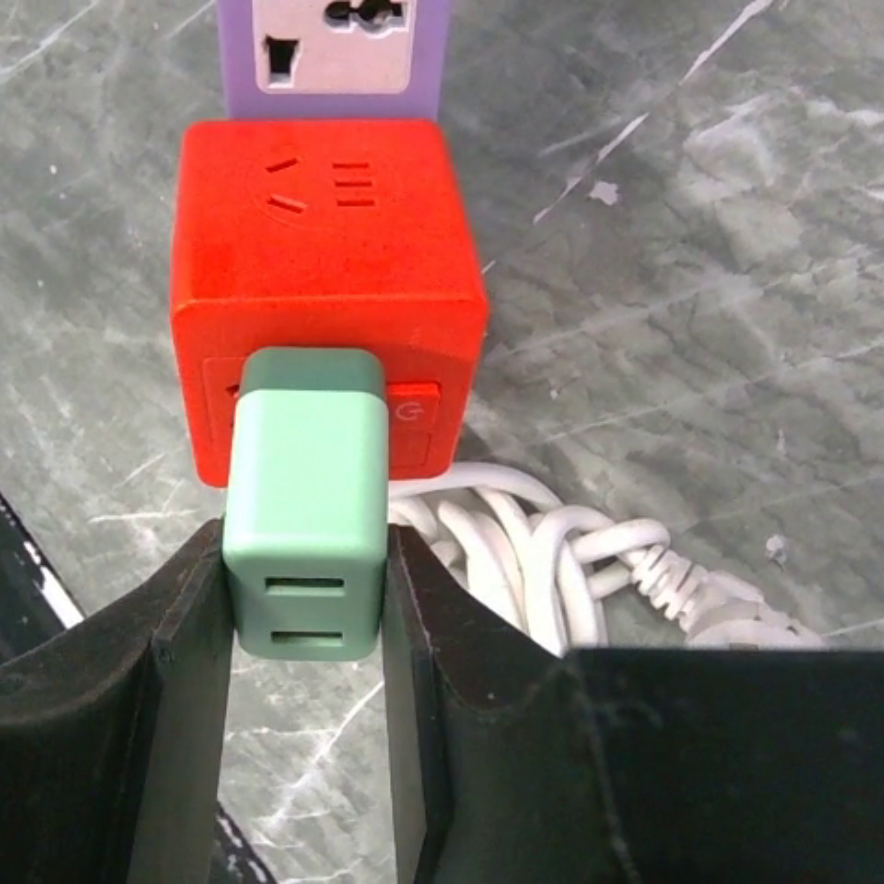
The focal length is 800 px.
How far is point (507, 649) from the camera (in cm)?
8.5
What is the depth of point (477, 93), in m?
0.243
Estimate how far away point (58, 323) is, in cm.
32.0
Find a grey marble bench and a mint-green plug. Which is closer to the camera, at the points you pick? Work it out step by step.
Grey marble bench: pixel (748, 240), depth: about 21.9 cm
Mint-green plug: pixel (306, 487), depth: about 12.6 cm
Comparison: 12.6 < 21.9
Closer: mint-green plug
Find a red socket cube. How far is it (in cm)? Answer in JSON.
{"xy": [325, 240], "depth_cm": 15.1}
